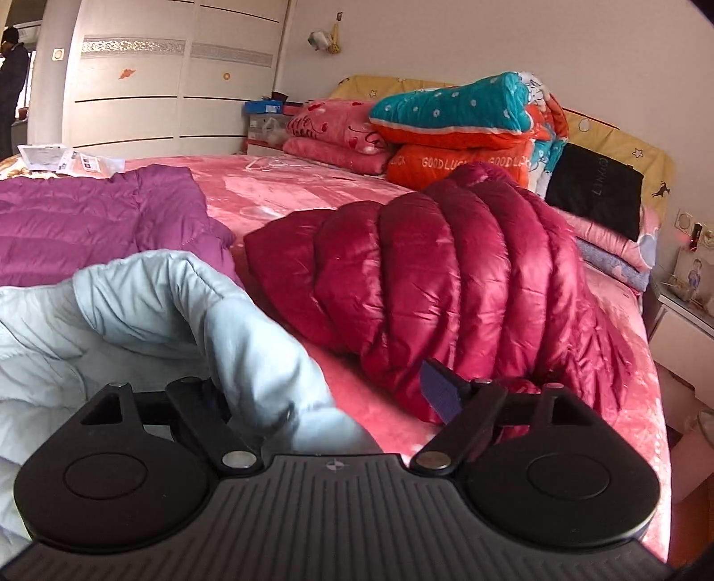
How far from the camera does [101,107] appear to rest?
1389 millimetres

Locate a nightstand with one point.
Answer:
(683, 313)

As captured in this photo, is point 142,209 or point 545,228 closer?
point 545,228

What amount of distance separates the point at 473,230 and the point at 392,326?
8.3cm

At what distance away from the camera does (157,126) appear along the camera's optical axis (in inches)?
69.64

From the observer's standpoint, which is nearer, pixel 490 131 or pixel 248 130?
pixel 490 131

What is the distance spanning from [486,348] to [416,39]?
200.1 cm

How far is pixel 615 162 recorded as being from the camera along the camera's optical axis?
33.79 inches

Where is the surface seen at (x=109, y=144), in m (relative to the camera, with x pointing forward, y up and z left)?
(1.558, 0.931, 1.550)

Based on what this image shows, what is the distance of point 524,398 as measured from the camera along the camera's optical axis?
0.080 meters

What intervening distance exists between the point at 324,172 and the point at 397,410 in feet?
3.697

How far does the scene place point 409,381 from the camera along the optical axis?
0.689ft

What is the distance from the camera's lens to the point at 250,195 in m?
0.717

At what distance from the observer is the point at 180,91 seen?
176.7 cm

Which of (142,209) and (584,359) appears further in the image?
(142,209)

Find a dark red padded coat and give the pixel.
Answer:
[446, 277]

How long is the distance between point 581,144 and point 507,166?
594 millimetres

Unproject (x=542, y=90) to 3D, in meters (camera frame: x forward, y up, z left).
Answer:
(0.814, 0.659, -0.643)

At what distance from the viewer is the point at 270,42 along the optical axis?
2.051m
